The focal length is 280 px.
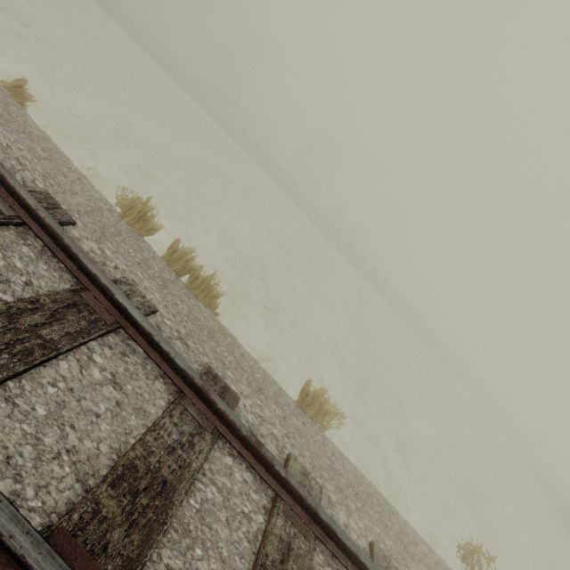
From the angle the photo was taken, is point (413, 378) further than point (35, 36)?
Yes

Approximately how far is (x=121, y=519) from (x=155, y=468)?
36 centimetres

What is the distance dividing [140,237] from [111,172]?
4483 millimetres

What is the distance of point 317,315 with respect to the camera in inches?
472

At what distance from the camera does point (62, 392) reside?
2109 mm

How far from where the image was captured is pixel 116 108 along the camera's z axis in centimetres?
1133

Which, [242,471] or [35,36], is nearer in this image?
[242,471]

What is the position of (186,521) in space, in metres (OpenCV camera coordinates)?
(-0.73, 1.76, 2.12)

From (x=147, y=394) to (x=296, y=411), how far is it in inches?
94.6

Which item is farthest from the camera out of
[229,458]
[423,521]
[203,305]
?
[423,521]

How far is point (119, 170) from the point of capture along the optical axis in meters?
7.99

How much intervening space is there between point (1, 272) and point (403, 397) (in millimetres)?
13936

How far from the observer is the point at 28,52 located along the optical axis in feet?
29.2

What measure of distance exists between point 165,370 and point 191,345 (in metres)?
0.62

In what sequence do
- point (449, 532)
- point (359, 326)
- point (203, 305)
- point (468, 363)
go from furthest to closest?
point (468, 363) > point (359, 326) > point (449, 532) > point (203, 305)

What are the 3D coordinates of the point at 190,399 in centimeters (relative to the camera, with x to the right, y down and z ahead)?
(-93, 112, 280)

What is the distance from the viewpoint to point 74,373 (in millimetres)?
2252

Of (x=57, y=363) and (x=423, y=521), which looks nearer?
(x=57, y=363)

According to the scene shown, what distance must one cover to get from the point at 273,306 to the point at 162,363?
655cm

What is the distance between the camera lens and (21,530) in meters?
1.38

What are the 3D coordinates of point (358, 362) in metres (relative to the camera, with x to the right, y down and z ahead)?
(3.04, 3.18, 11.77)

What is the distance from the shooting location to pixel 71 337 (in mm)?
2377

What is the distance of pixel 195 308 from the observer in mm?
4227
